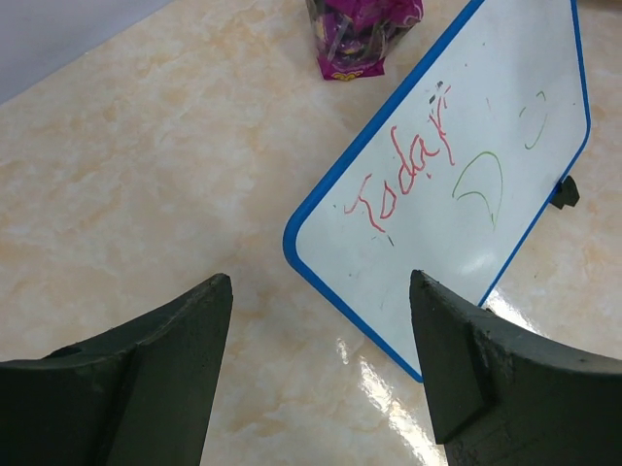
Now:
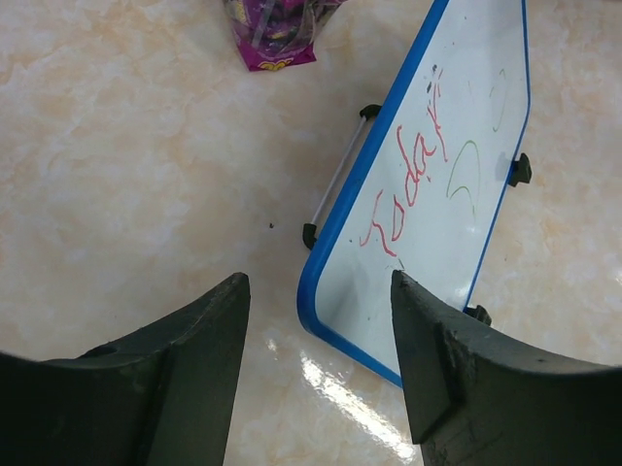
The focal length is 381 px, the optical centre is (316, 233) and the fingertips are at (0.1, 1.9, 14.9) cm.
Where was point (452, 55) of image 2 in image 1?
[463, 75]
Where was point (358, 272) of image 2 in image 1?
[340, 233]
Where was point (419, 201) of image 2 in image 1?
[415, 192]
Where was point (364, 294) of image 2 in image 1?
[347, 253]
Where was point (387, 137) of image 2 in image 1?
[379, 133]
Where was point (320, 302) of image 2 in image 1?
[301, 246]
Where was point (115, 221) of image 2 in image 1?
[198, 187]
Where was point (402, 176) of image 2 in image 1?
[396, 167]
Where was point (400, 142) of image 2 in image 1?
[395, 139]
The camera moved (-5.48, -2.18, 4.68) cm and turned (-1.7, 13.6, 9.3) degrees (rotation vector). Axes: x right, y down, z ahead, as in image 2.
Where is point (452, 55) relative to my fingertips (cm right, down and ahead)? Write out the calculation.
Same point in image 1: (463, 75)
Lens distortion: small
Corrected for the turn = (463, 75) rotated by (1.7, -13.6, -9.3) degrees = (341, 56)
Parallax in x = 341 - 452 = -111 px
Pixels from centre = 341 - 316 = 25 px
Depth = (focal length · move right - pixels from centre · move ahead) / parallax = (381 · (-5.48) - 25 · 4.68) / (-111) = (-2087.88 - 117) / (-111) = -2204.88 / (-111) = 19.9 cm
Right of the camera = (x - centre x) · depth / focal length = (452 - 316) · 19.9 / 381 = 7.1 cm
Down from the camera = (y - centre y) · depth / focal length = (55 - 233) · 19.9 / 381 = -9.3 cm
From the fingertips = (right, down, depth) - fingertips = (7.1, -9.3, 19.9) - (0.1, 1.9, 14.9) = (7.0, -11.2, 5.0) cm
If I closed now, would that point be between the fingertips? no
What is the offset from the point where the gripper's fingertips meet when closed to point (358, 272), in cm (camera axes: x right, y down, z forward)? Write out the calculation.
Same point in image 1: (340, 233)
Lens distortion: small
Corrected for the turn = (340, 233) rotated by (1.7, -13.6, -9.3) degrees = (248, 225)
Parallax in x = 248 - 358 = -110 px
Pixels from centre = 248 - 316 = -68 px
Depth = (focal length · move right - pixels from centre · move ahead) / parallax = (381 · (-5.48) - (-68) · 4.68) / (-110) = (-2087.88 - (-318.24)) / (-110) = -1769.64 / (-110) = 16.1 cm
Right of the camera = (x - centre x) · depth / focal length = (358 - 316) · 16.1 / 381 = 1.8 cm
Down from the camera = (y - centre y) · depth / focal length = (272 - 233) · 16.1 / 381 = 1.6 cm
From the fingertips = (right, down, depth) - fingertips = (1.8, 1.6, 16.1) - (0.1, 1.9, 14.9) = (1.7, -0.3, 1.2) cm
If I closed now, would that point be between the fingertips? maybe
